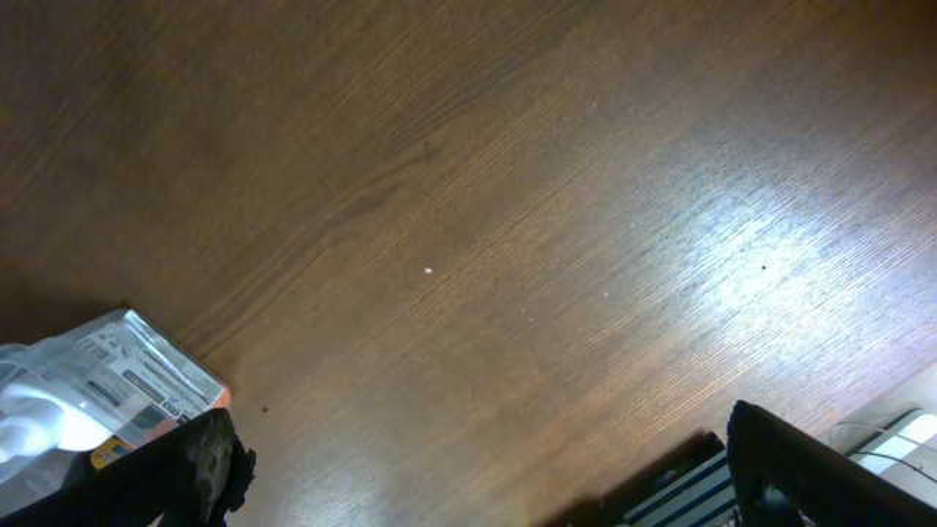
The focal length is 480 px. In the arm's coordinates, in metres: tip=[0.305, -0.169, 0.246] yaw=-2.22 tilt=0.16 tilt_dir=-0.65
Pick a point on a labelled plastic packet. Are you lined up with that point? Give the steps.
Labelled plastic packet: at (110, 387)
Spot straight below the gripper: (466, 216)
Offset right in the image ≈ -0.224 m
Offset up in the image ≈ -0.097 m
Image right, in the arm's axes = (cos(yaw), sin(yaw)) = (cos(-2.22), sin(-2.22)) = (-0.605, -0.797)
Image up, in the arm's axes = (-sin(yaw), cos(yaw)) = (0.797, -0.605)
Move = offset right × image right + offset up × image up = -0.224 × (-0.605, -0.797) + (-0.097) × (0.797, -0.605) = (0.058, 0.237) m
Goal = tip + move = (0.305, -0.169) + (0.058, 0.237) = (0.363, 0.068) m
Distance to move = √(0.058² + 0.237²) = 0.244 m
Lined up (within 0.02 m)? 0.244 ≥ 0.02, so no
